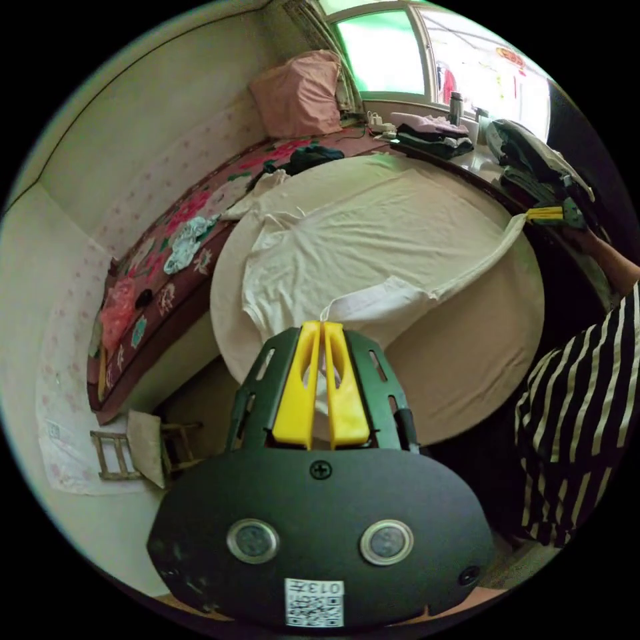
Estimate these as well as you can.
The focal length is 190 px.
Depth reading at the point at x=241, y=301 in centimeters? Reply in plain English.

I'd say 52.0 centimetres.

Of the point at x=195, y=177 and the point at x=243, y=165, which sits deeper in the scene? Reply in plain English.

The point at x=195, y=177 is the more distant one.

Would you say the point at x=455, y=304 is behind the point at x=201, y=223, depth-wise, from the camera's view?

No

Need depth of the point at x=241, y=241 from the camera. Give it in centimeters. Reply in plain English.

63.9 centimetres or so.

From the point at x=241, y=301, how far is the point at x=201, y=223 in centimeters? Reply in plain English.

Straight line: 86.0 centimetres.

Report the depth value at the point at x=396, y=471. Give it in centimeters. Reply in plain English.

About 4.3 centimetres from the camera.

